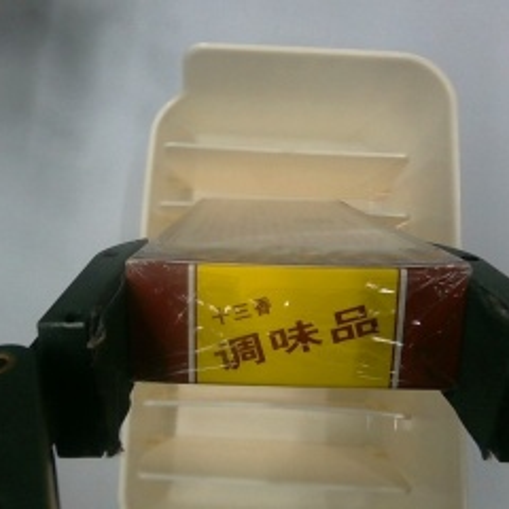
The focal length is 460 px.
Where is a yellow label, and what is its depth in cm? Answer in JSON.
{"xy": [295, 323], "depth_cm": 8.0}
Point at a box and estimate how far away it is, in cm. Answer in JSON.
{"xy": [289, 293], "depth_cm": 7.9}
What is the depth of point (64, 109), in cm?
30.3
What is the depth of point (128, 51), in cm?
31.0
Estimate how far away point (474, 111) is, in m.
0.303
